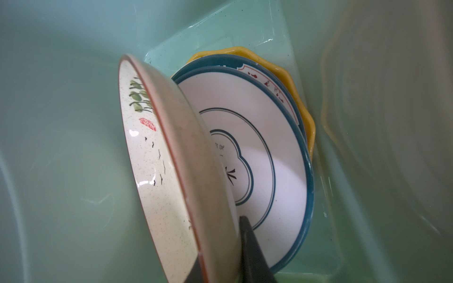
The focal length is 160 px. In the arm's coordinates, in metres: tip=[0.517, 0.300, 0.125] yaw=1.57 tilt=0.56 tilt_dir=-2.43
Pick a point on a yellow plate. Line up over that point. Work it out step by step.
Yellow plate: pixel (238, 50)
Going straight down, the gripper lands at: (245, 197)
Error right in the image ~ -0.016 m
Error up in the image ~ 0.127 m
Image right, in the arm's axes = (cos(yaw), sin(yaw)) = (cos(1.57), sin(1.57)) = (0.001, 1.000)
Image up, in the arm's axes = (-sin(yaw), cos(yaw)) = (-1.000, 0.001)
Move = error right * image right + error up * image up = -0.016 * (0.001, 1.000) + 0.127 * (-1.000, 0.001) = (-0.127, -0.016) m
Target = tip + move = (0.517, 0.300) + (-0.127, -0.016) = (0.390, 0.284) m
Distance to move = sqrt((-0.127)**2 + (-0.016)**2) = 0.128 m
Lined up before the move (within 0.02 m)? 0.128 >= 0.02, so no
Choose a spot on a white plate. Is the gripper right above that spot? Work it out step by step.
White plate: pixel (253, 129)
Going straight down, the gripper lands at: (245, 197)
Error right in the image ~ 0.007 m
Error up in the image ~ 0.053 m
Image right, in the arm's axes = (cos(yaw), sin(yaw)) = (cos(1.57), sin(1.57)) = (0.001, 1.000)
Image up, in the arm's axes = (-sin(yaw), cos(yaw)) = (-1.000, 0.001)
Move = error right * image right + error up * image up = 0.007 * (0.001, 1.000) + 0.053 * (-1.000, 0.001) = (-0.053, 0.007) m
Target = tip + move = (0.517, 0.300) + (-0.053, 0.007) = (0.464, 0.307) m
Distance to move = sqrt((-0.053)**2 + 0.007**2) = 0.053 m
Lined up (within 0.02 m)? 0.053 >= 0.02, so no
